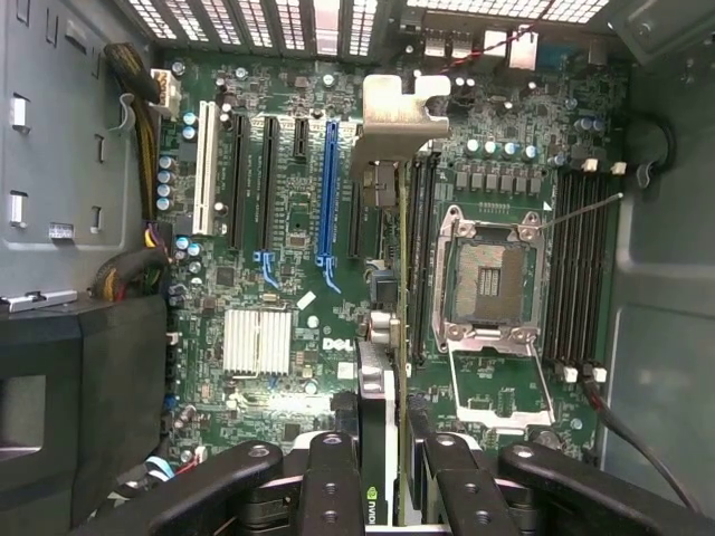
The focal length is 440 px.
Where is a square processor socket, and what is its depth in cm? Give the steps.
Location: (492, 280)
Edge pixels: (485, 221), (496, 428)
Apparent size = √((496 - 485)² + (428 - 221)²) = 207 px
True size ≈ 13.6 cm
Depth = focal length · true size / apparent size = 440 · 13.6 / 207 = 28.9 cm
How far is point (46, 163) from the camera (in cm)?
19.4
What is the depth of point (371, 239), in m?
0.303
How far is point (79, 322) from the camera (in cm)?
18.6
